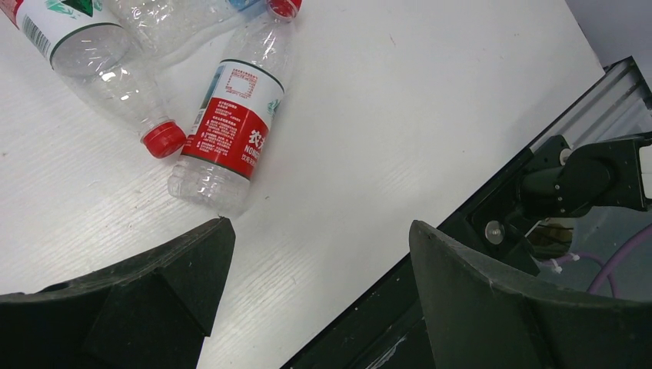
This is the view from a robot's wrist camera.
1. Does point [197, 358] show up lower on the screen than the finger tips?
yes
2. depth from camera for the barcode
24.7 cm
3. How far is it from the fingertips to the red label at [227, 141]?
15.5 cm
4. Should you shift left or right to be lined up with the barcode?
left
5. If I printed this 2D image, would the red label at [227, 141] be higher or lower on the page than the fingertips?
higher
